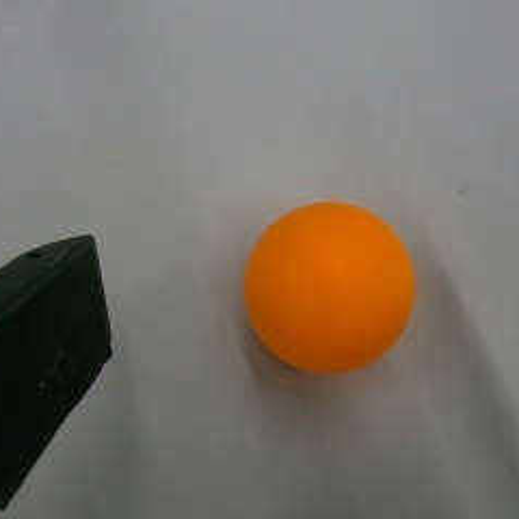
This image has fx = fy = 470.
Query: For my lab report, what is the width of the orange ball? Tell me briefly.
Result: Best guess: 39 millimetres.
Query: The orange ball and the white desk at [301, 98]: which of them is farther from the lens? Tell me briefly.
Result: The more distant is the white desk.
